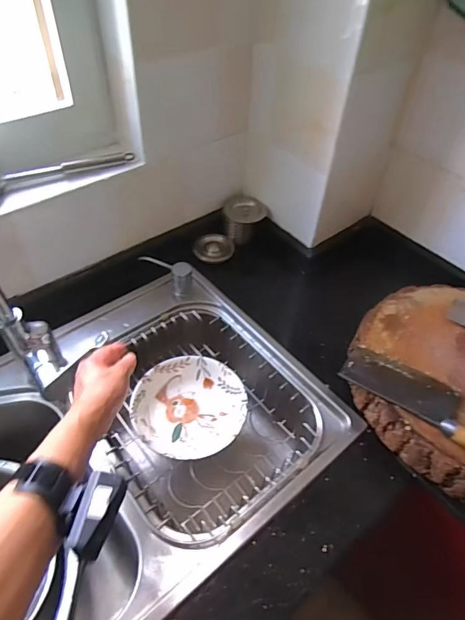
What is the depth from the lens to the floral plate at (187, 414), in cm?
67.3
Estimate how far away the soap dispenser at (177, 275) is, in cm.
78.0
